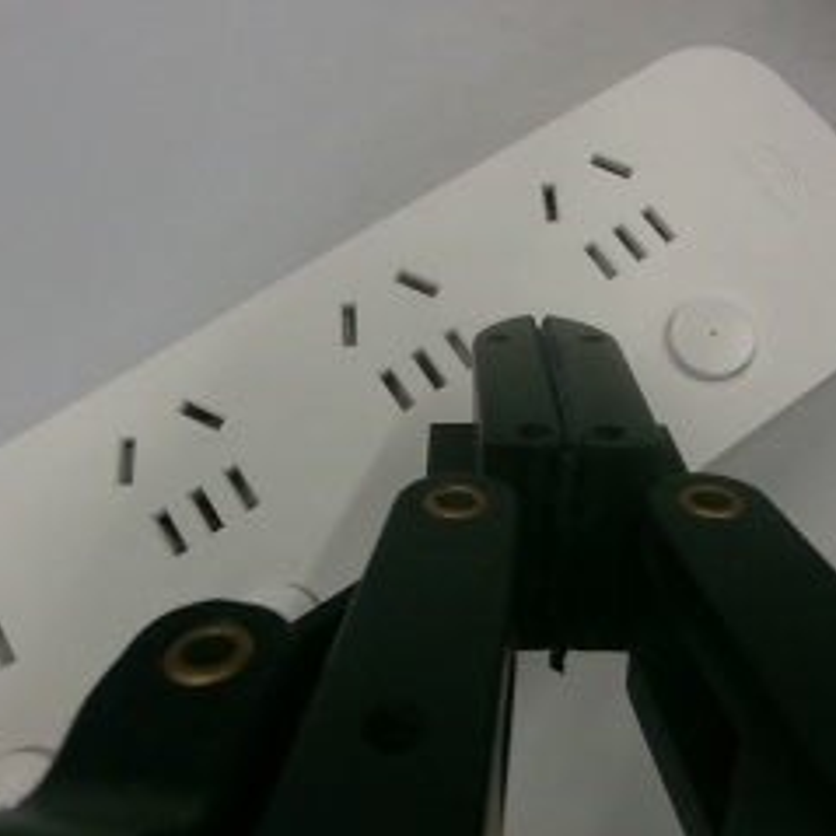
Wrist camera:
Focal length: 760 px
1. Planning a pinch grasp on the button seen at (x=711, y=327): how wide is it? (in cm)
Approx. 1.4 cm
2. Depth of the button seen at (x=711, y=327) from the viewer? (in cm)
Approx. 12.8 cm
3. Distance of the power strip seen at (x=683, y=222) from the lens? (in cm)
Approx. 13.5 cm
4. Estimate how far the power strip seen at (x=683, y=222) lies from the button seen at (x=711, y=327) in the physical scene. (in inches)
Approx. 0.8 in
